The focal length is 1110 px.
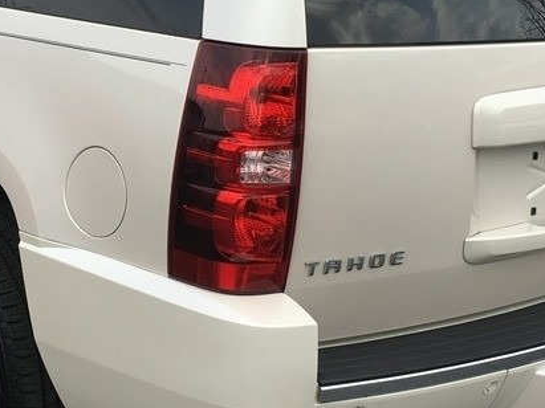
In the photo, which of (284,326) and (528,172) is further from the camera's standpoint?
(528,172)

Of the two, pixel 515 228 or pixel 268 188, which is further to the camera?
pixel 515 228

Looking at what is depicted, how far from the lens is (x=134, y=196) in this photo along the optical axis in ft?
7.39

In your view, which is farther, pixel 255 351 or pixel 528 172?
pixel 528 172

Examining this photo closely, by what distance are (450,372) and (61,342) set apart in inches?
33.0

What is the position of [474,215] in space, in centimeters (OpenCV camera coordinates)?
(44, 2, 254)

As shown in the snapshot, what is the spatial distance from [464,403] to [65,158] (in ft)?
3.32

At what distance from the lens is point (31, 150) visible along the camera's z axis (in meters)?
2.42

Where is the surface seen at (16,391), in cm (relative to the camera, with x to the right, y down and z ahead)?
(-59, 44, 255)

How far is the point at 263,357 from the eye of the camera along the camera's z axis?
218 centimetres

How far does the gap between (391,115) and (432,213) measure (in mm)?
259

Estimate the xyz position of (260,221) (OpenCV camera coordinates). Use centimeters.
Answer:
(-3, 3, 221)

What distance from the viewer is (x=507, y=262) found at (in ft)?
8.80

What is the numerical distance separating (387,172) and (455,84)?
10.0 inches

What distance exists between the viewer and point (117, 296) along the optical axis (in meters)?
2.30

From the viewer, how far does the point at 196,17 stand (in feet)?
7.28

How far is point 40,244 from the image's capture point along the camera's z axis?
241 centimetres

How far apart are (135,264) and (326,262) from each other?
0.39 m

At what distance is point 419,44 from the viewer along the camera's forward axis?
2400mm

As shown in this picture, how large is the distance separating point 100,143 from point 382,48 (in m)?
0.62

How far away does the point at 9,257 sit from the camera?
260 cm
